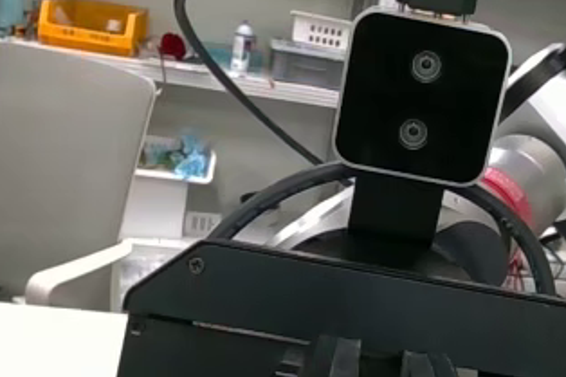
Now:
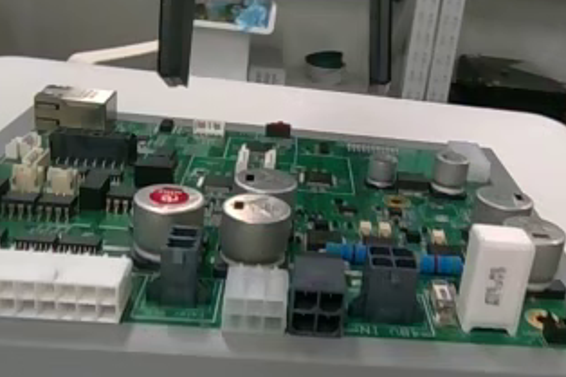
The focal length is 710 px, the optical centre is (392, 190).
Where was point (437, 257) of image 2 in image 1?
out of view
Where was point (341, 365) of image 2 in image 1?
out of view
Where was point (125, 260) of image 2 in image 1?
out of view
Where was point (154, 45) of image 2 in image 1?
[110, 255]
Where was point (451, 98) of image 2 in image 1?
hidden
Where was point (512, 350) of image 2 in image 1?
out of view
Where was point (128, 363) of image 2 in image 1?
out of view
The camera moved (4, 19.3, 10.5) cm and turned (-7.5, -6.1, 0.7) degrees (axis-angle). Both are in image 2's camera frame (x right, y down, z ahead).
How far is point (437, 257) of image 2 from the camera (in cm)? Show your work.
Match in image 1: out of view, so can't triangulate
Depth ≈ 20.4 cm
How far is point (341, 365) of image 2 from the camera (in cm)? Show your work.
Match in image 1: out of view, so can't triangulate
Depth ≈ 15.9 cm
